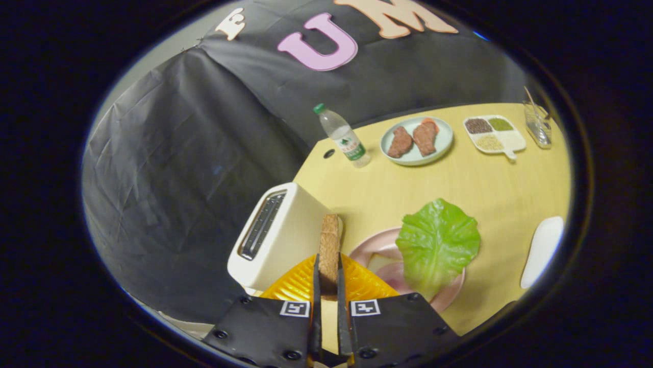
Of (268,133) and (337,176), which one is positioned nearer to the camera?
(337,176)

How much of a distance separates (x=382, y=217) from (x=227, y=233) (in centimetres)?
72.0

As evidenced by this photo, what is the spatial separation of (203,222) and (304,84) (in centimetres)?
85.3

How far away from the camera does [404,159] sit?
38.8 cm

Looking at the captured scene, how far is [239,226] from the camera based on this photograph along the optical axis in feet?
2.350

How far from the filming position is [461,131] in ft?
1.046

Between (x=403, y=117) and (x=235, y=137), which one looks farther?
(x=235, y=137)

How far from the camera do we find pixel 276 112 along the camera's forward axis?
0.793 m

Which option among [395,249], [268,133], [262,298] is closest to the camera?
[262,298]

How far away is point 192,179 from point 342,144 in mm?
674

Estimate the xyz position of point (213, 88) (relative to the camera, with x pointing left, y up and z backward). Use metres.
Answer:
(0.632, 0.633, -0.556)

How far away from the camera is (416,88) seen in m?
0.434

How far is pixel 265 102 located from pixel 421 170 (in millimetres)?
850

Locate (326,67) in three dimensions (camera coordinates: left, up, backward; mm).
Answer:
(14, 553, -486)

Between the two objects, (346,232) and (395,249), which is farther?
(346,232)

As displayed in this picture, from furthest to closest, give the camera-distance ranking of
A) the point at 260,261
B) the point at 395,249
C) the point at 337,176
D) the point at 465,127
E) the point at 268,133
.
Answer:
the point at 268,133
the point at 337,176
the point at 465,127
the point at 395,249
the point at 260,261

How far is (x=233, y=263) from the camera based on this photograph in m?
0.207

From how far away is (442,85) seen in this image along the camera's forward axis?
1.191 feet

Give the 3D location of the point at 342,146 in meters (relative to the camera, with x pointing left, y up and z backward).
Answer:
(-0.033, 0.136, -0.443)

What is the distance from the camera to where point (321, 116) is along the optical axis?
38.7 cm

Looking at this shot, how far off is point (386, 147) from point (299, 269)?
1.419 feet

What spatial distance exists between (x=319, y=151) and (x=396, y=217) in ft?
1.716

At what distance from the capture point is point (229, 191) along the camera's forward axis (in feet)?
2.261
